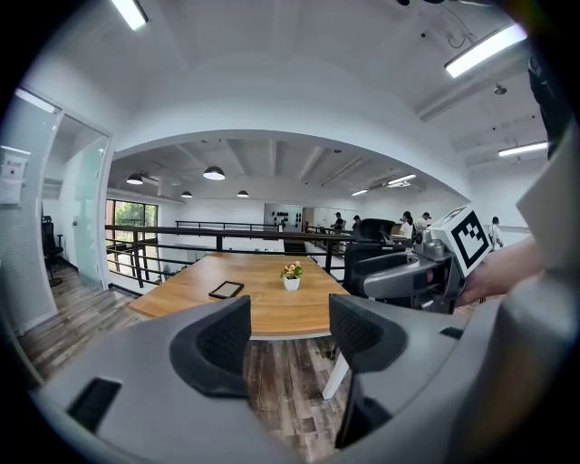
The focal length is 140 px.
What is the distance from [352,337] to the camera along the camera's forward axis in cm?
6.1

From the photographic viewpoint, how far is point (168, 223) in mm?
4995

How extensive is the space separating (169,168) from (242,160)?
9.472 feet

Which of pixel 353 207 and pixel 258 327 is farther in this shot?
pixel 353 207

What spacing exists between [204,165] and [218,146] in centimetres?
128.2

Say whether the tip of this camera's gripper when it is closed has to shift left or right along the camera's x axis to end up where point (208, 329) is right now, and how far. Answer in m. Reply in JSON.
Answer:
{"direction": "left", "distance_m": 0.044}

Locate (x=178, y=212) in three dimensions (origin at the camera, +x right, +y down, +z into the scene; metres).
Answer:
(-5.470, -0.842, 5.583)

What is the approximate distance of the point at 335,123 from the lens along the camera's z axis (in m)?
1.440

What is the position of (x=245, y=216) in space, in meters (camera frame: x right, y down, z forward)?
(-2.125, -0.647, 6.321)

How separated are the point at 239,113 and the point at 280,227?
18.587ft

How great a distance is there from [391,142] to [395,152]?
165 millimetres

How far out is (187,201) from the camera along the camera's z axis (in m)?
5.735

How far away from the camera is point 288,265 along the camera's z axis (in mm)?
687

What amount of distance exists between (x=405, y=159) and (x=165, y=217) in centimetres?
797.2

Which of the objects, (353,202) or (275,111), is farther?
(353,202)

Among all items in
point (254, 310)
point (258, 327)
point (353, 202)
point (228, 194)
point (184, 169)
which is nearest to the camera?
point (258, 327)

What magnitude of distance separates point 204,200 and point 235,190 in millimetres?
1669

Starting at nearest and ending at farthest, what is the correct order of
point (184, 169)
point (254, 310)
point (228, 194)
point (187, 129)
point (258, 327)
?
point (258, 327), point (254, 310), point (187, 129), point (184, 169), point (228, 194)

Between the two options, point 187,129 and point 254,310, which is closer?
point 254,310

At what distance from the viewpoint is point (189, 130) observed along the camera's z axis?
4.013 ft

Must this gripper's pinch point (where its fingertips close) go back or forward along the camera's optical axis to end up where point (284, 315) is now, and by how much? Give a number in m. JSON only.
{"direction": "forward", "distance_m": 0.357}

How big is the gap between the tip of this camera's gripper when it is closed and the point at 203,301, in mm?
580

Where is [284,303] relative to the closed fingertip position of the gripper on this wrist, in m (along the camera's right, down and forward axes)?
(-0.032, 0.268, 0.443)

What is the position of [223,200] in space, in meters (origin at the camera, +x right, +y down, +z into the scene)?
(-3.176, -1.390, 6.100)

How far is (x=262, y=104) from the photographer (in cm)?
131.6

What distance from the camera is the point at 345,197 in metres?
6.611

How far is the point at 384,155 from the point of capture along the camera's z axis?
156.1 cm
